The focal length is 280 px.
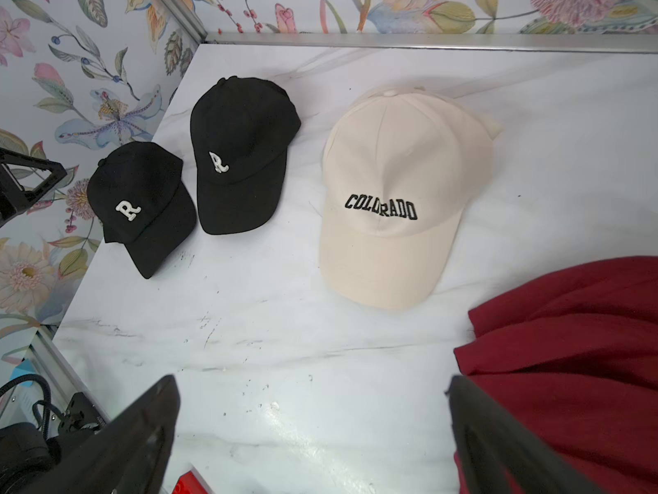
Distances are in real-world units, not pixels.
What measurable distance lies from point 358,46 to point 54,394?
2.718 ft

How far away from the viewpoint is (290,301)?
39.2 cm

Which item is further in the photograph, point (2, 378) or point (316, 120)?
point (2, 378)

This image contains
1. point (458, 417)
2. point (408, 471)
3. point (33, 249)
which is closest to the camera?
point (458, 417)

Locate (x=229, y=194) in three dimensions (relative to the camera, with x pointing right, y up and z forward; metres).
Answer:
(-0.165, 0.080, 0.440)

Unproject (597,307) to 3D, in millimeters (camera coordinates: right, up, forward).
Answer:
(199, -41, 220)

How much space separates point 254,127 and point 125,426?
0.385m

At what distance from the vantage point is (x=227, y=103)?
1.235ft

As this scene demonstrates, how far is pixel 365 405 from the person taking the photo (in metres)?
0.331

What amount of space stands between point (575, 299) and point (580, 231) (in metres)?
0.113

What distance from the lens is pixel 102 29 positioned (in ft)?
1.664

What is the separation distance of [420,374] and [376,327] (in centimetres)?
6.6

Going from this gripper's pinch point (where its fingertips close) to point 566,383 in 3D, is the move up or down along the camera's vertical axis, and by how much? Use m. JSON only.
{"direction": "down", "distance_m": 0.042}

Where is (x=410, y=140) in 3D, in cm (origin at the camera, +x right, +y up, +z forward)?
(7.9, 9.9, 27.4)

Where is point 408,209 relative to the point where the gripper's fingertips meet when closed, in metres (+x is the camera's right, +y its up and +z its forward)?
(0.092, 0.086, 0.211)

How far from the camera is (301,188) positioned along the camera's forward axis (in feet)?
1.413

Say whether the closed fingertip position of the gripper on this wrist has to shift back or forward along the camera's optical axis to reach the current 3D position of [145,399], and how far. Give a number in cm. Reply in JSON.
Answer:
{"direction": "back", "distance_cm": 1.9}

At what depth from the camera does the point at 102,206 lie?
0.458 metres

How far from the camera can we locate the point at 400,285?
0.326 meters

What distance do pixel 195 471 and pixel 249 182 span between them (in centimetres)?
39.1

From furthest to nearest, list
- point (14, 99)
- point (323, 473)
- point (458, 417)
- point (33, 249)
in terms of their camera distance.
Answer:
point (33, 249) > point (14, 99) > point (323, 473) > point (458, 417)

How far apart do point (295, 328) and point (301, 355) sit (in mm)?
33

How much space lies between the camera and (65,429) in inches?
17.79

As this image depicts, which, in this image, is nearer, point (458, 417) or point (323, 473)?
point (458, 417)

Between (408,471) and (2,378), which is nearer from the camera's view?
(408,471)

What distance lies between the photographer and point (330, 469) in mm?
327

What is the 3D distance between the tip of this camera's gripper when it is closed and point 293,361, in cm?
29.3
